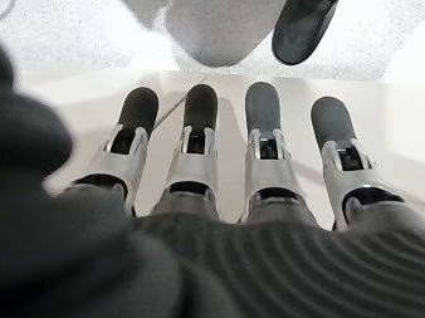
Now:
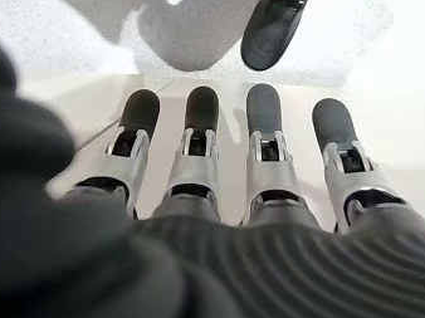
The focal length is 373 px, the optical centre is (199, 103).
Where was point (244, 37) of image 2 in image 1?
[275, 30]
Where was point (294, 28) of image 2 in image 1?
[328, 21]
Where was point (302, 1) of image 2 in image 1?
out of view
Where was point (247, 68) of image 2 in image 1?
[278, 62]
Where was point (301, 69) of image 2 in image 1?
[334, 63]
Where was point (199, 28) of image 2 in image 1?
[229, 22]
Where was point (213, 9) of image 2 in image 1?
[243, 3]
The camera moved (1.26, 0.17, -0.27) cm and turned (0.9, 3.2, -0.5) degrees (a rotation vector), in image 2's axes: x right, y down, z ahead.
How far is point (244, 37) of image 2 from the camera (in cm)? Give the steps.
Match in image 1: (275, 30)
Lens distortion: small
With the camera's turn undone = (275, 30) rotated by (-0.9, -3.2, 0.5) degrees = (254, 37)
Shift in x = 254 - 244 = 10 px
Pixels from centre = 254 - 199 = 55 px
Depth = (focal length × move right - pixels from centre × move ahead) / shift = (373 × 1.26 - 55 × (-0.27)) / 10 = (469.98 - (-14.85)) / 10 = 484.83 / 10 = 48.5 cm
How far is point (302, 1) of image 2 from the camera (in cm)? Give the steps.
Match in image 1: out of view, so can't triangulate
Estimated depth ≈ 45.2 cm
